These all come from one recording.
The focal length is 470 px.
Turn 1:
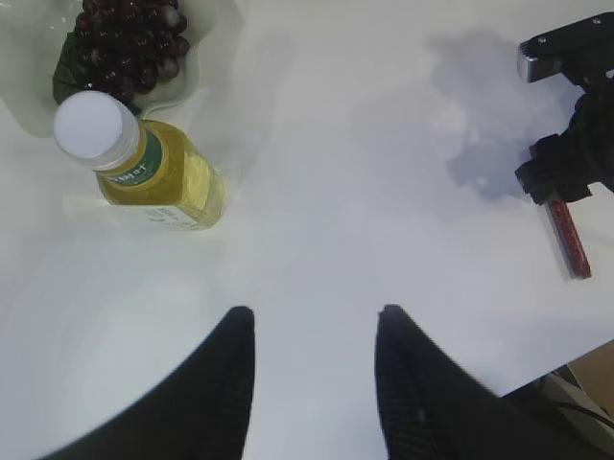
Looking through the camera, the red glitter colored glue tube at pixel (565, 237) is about 43.3 cm away.
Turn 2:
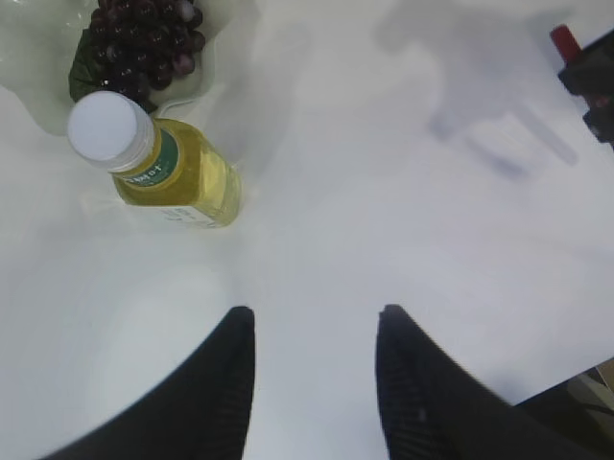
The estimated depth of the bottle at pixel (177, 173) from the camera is 30.6 cm.
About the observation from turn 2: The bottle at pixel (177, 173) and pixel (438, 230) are 24.3 cm apart.
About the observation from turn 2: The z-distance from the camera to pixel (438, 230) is 43.1 cm.
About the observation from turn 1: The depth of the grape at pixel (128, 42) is 40.6 cm.
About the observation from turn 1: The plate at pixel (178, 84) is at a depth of 44.7 cm.
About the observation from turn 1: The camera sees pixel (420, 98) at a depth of 46.5 cm.
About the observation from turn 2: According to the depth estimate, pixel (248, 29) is 47.2 cm from the camera.
